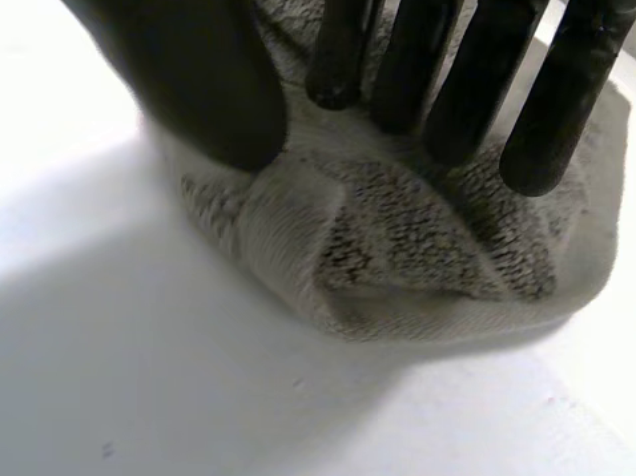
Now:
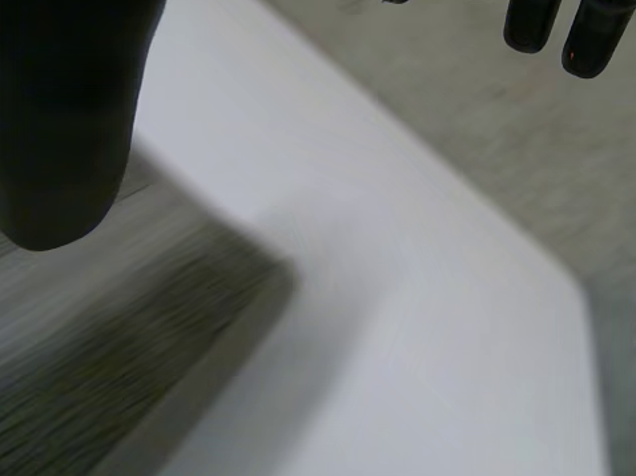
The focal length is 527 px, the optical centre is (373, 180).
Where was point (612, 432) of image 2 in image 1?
out of view
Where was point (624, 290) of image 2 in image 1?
out of view
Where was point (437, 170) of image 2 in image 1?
out of view
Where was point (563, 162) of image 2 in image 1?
out of view
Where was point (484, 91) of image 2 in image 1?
out of view
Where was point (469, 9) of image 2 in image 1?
out of view
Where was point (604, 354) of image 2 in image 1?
out of view
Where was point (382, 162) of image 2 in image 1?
out of view
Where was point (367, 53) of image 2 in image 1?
out of view
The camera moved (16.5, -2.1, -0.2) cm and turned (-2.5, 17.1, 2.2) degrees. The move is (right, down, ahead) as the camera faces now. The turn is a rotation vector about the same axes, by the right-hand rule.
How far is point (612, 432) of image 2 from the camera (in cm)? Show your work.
Same point in image 1: out of view, so can't triangulate
Depth by eye ≈ 70.2 cm
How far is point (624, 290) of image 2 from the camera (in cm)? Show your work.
Same point in image 1: out of view, so can't triangulate
Depth by eye ≈ 63.8 cm
